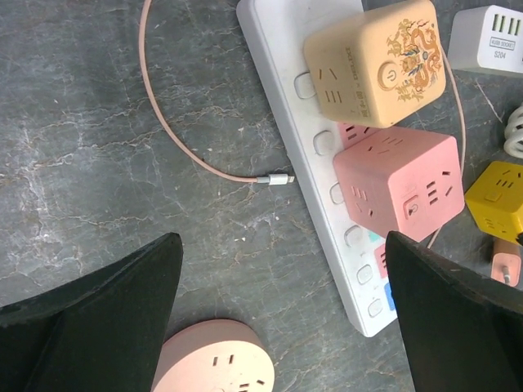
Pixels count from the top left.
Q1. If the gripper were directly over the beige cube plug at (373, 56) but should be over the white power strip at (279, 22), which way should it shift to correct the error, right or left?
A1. left

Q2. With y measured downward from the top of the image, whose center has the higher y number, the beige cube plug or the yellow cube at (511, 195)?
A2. the yellow cube

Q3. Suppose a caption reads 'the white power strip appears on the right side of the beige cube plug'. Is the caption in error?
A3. yes

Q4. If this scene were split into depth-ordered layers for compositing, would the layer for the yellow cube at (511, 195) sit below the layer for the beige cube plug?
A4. yes

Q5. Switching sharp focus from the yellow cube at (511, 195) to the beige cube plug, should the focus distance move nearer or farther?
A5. nearer

